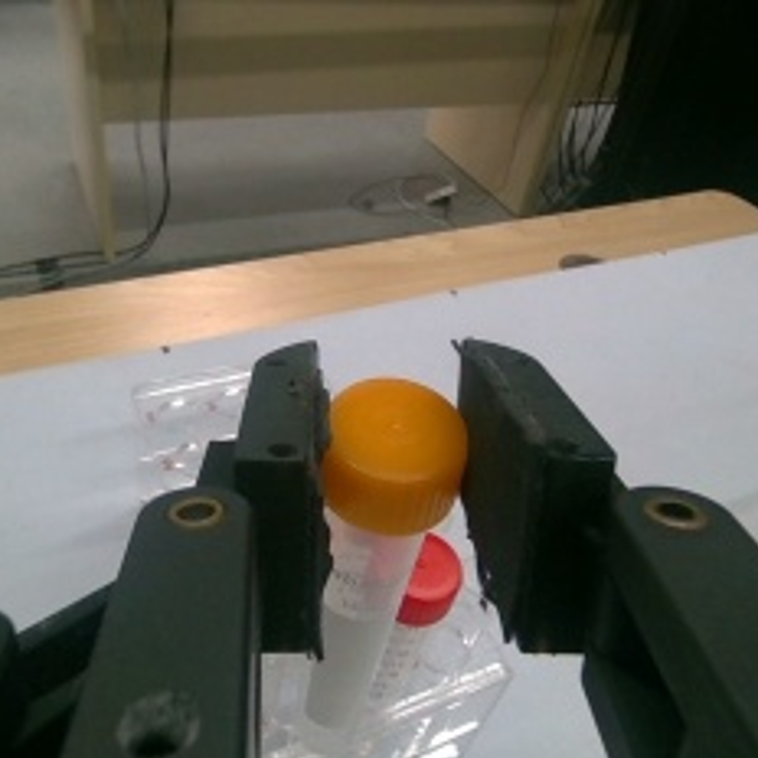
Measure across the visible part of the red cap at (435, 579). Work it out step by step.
True size ≈ 2.0 cm
Edge pixels: (419, 626), (448, 546)
Apparent size = √((448 - 419)² + (626 - 546)²) = 85 px
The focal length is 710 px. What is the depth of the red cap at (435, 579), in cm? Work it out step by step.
Distance from the camera = focal length × true size / apparent size = 710 × 2.0 / 85 = 16.7 cm
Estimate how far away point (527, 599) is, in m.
0.083
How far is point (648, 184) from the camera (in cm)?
151.6
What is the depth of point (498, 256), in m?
0.563
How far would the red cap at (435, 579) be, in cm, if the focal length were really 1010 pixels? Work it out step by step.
Distance from the camera = focal length × true size / apparent size = 1010 × 2.0 / 85 = 23.8 cm
